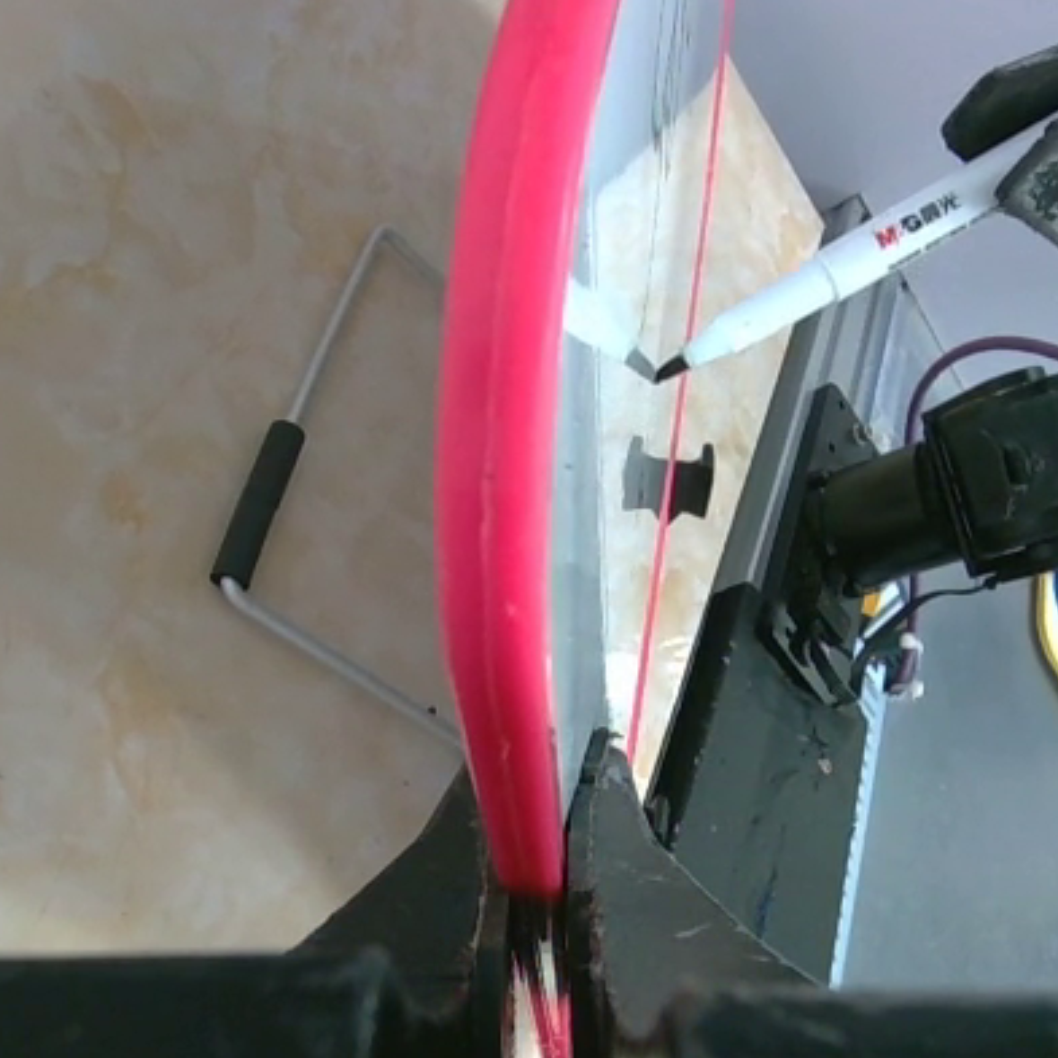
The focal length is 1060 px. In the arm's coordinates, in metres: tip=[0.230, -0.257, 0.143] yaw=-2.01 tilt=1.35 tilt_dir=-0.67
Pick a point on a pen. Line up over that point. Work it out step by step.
Pen: at (852, 262)
Going straight down, the gripper lands at: (122, 877)
Gap right in the image ≈ 0.042 m
Gap up in the image ≈ 0.095 m
Image right, in the arm's axes = (cos(yaw), sin(yaw)) = (cos(-2.01), sin(-2.01)) = (-0.425, -0.905)
Image up, in the arm's axes = (-sin(yaw), cos(yaw)) = (0.905, -0.425)
Move = gap right × image right + gap up × image up = 0.042 × (-0.425, -0.905) + 0.095 × (0.905, -0.425) = (0.068, -0.078) m
New position = tip + move = (0.230, -0.257) + (0.068, -0.078) = (0.298, -0.335) m
Distance to move = √(0.068² + (-0.078)²) = 0.103 m
Lined up before moving (within 0.02 m)? 0.103 ≥ 0.02, so no
